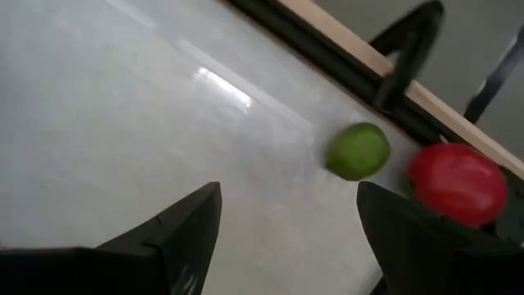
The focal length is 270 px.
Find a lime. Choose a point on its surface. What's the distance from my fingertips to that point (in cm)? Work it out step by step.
Where the fingertips would meet: at (291, 194), depth ≈ 10.9 cm
Lime: at (359, 151), depth ≈ 21.5 cm
Ahead = object depth − fingertip depth = 21.5 − 10.9 = 10.6 cm
Right of the fingertips ≈ 6.5 cm
Down from the fingertips ≈ -1.7 cm
Straight-line distance = √(ahead² + right² + down²) = √(10.6² + 6.5² + (-1.7)²) = 12.5 cm
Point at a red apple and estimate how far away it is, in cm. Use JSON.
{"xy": [457, 183], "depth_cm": 18.8}
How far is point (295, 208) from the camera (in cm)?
24.6
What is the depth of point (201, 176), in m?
0.24
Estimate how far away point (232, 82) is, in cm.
23.8
